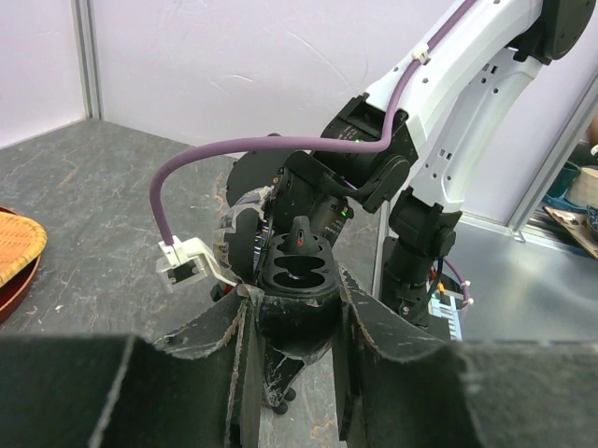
please estimate depth for the spot at pixel (535, 110)
Options: 23.0 cm | 13.3 cm | 39.9 cm | 69.1 cm
Answer: 69.1 cm
The spot at pixel (288, 321) — depth?
Options: 27.6 cm | 6.9 cm | 10.9 cm | 17.3 cm
Answer: 10.9 cm
Work out how far the spot at pixel (201, 329) is from the camera's viewpoint.
Options: 8.4 cm | 4.3 cm
Answer: 8.4 cm
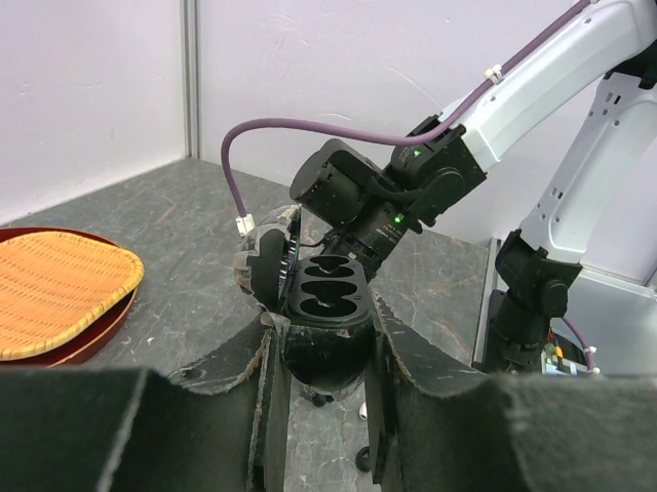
please estimate depth for the spot at pixel (219, 241)
Options: 65.6 cm | 45.8 cm
Answer: 65.6 cm
The spot at pixel (226, 246) — depth?
Options: 111.8 cm | 193.4 cm | 64.7 cm
Answer: 64.7 cm
Work out how far the spot at pixel (422, 240) is from the camera's viewpoint.
Options: 164.5 cm | 353.8 cm | 760.9 cm | 76.5 cm
Answer: 76.5 cm
